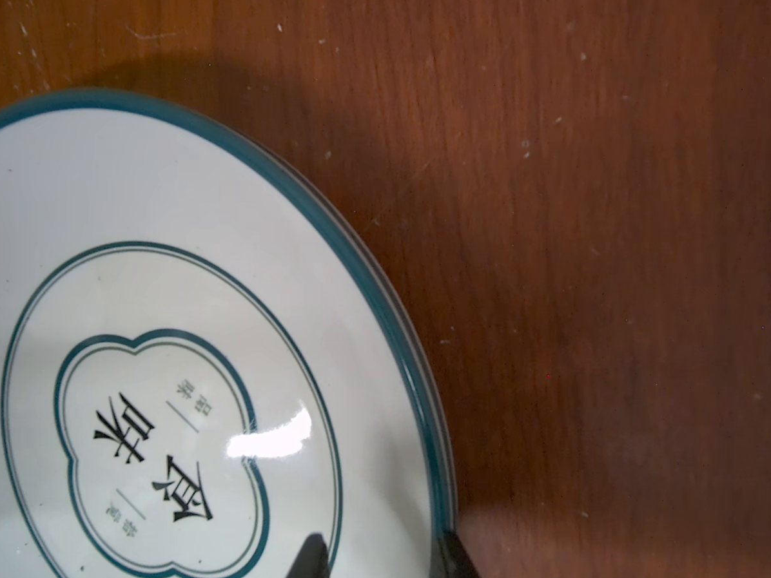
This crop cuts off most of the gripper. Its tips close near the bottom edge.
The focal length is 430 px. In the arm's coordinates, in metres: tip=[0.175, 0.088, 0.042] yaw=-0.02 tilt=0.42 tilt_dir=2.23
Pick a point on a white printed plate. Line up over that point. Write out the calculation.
White printed plate: pixel (149, 363)
Where the gripper would land: (390, 518)
Gap right in the image ≈ -0.079 m
Gap up in the image ≈ 0.028 m
Image right, in the arm's axes = (cos(yaw), sin(yaw)) = (cos(-0.02), sin(-0.02)) = (1.000, -0.020)
Image up, in the arm's axes = (-sin(yaw), cos(yaw)) = (0.020, 1.000)
Move = gap right × image right + gap up × image up = -0.079 × (1.000, -0.020) + 0.028 × (0.020, 1.000) = (-0.078, 0.030) m
Target = tip + move = (0.175, 0.088) + (-0.078, 0.030) = (0.097, 0.118) m
Distance to move = √((-0.078)² + 0.030²) = 0.084 m
Already lined up (within 0.02 m)? 0.084 ≥ 0.02, so no
